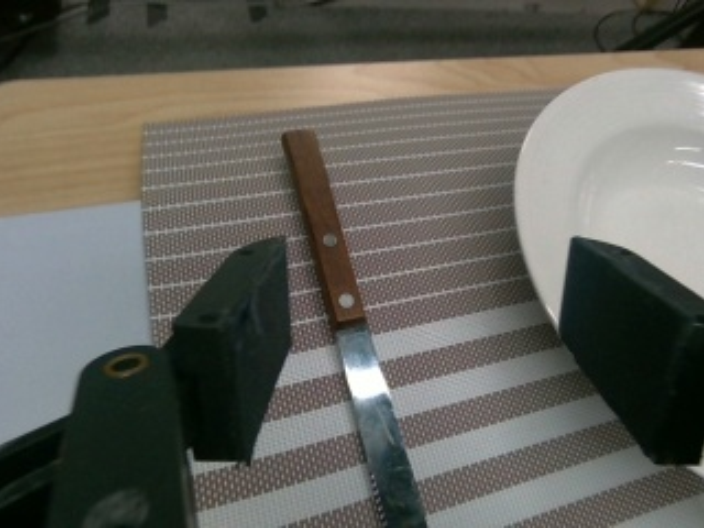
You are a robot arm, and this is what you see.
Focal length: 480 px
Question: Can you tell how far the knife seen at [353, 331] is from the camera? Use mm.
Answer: About 194 mm.

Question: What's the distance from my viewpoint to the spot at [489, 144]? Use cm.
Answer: Its depth is about 26.0 cm.

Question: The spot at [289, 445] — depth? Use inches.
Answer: 6.8 in.

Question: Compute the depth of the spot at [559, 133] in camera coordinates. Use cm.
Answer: Maybe 21.7 cm.

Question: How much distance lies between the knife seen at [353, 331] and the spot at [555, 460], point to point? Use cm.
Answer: 9.3 cm or so.

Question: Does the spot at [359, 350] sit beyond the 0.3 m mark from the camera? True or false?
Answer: false

